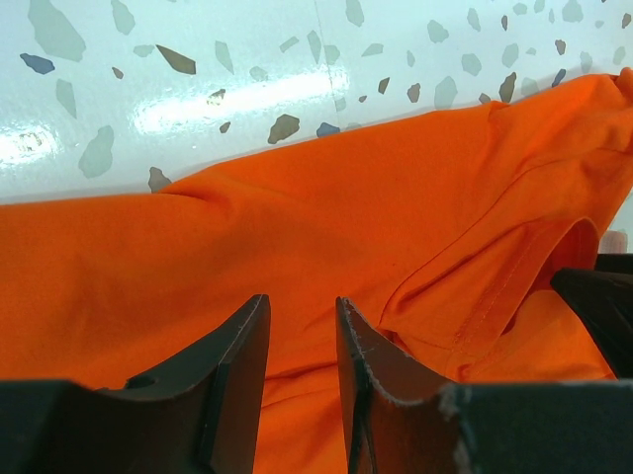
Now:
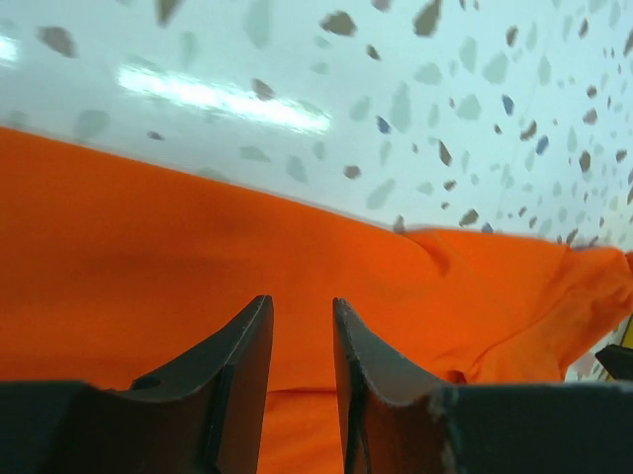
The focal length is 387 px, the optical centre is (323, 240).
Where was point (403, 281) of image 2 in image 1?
[187, 249]
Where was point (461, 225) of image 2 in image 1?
[273, 142]
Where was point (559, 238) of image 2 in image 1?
[483, 97]
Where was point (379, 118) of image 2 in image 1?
[27, 57]
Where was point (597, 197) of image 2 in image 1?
[530, 15]
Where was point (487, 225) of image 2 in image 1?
[324, 126]
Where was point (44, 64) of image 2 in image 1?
out of view
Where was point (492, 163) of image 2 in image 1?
[278, 40]
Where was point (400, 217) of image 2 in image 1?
[155, 170]
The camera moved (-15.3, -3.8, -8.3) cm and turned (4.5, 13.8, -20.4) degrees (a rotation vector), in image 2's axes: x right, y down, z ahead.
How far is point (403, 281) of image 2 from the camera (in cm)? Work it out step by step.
Match in image 1: (187, 249)
Lens distortion: small
Corrected for the turn = (187, 249) rotated by (-4.5, -13.8, 20.4) degrees = (73, 210)
Disparity in x = 73 - 403 = -330 px
Pixels from centre = 73 - 323 = -250 px
Depth = (focal length × move right - pixels from centre × move ahead) / disparity = (387 × (-15.3) - (-250) × (-8.3)) / (-330) = (-5921.1 - 2075) / (-330) = -7996.1 / (-330) = 24.2 cm
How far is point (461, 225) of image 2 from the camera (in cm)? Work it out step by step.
Match in image 1: (273, 142)
Lens distortion: small
Corrected for the turn = (273, 142) rotated by (-4.5, -13.8, 20.4) degrees = (211, 141)
Disparity in x = 211 - 461 = -250 px
Pixels from centre = 211 - 323 = -112 px
Depth = (focal length × move right - pixels from centre × move ahead) / disparity = (387 × (-15.3) - (-112) × (-8.3)) / (-250) = (-5921.1 - 929.6) / (-250) = -6850.7 / (-250) = 27.4 cm
